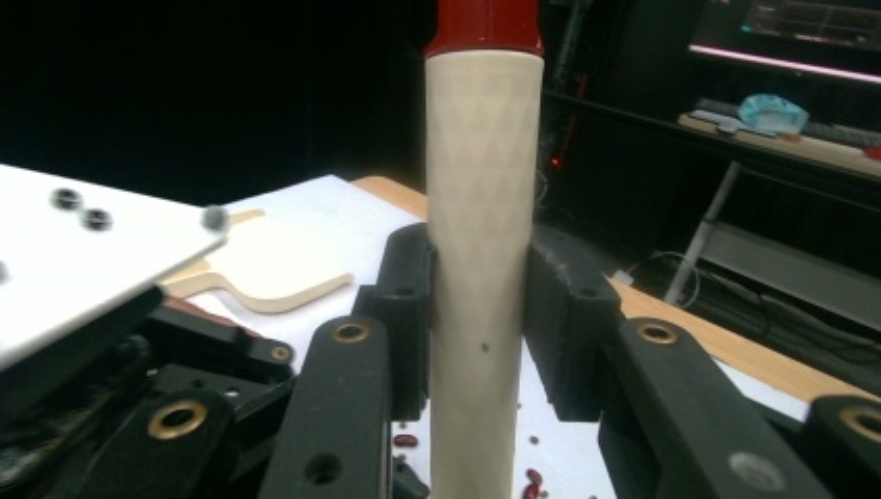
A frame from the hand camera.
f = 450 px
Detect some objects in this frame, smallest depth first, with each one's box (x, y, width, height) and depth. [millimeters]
1. wooden cutting board: [162, 210, 191, 104], 457 mm
2. computer monitor: [690, 0, 191, 89], 1288 mm

